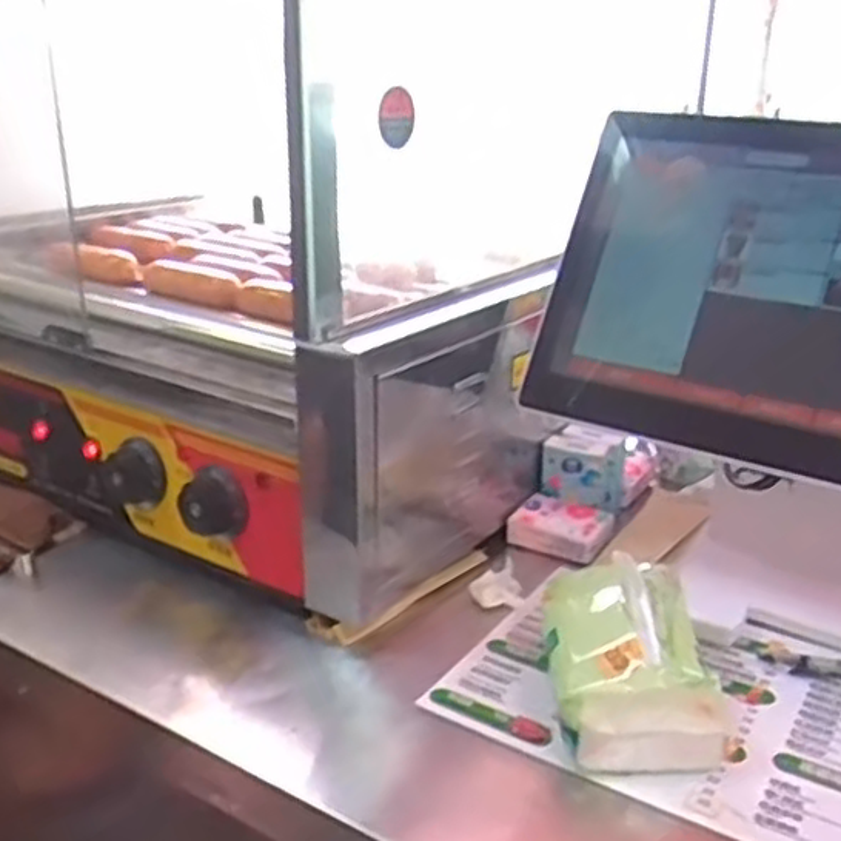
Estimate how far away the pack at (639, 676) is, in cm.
58.8
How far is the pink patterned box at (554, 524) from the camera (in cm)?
80.0
